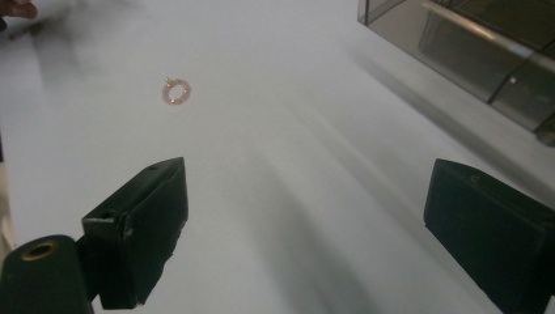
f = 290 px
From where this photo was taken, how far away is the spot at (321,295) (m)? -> 0.156 metres
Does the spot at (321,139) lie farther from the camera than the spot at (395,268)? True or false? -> True
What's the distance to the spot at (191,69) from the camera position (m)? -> 0.264 metres
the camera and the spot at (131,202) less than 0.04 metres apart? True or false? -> False
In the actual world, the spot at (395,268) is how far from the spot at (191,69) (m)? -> 0.230 metres
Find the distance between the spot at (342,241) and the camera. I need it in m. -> 0.167 metres
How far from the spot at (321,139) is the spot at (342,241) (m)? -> 0.072 metres
